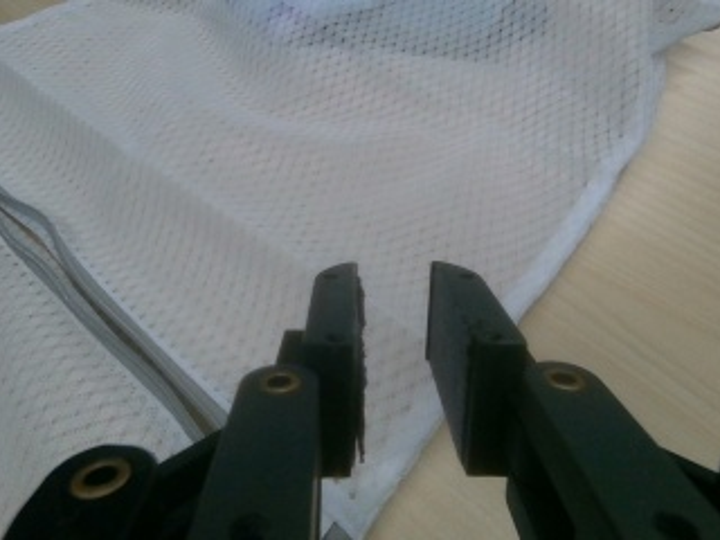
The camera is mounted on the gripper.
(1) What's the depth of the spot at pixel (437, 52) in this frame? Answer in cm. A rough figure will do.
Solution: 30 cm
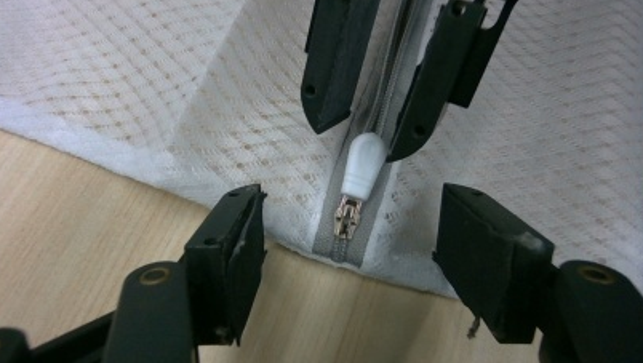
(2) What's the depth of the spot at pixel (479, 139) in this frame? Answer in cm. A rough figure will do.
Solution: 12 cm
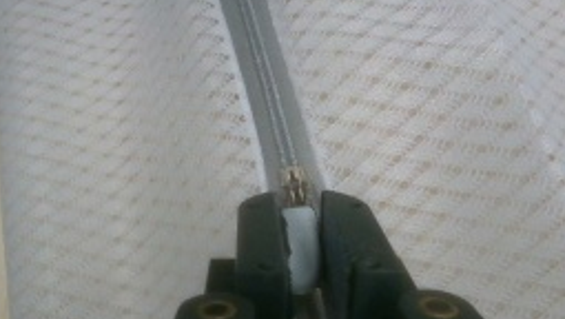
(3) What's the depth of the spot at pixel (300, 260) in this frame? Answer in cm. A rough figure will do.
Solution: 9 cm
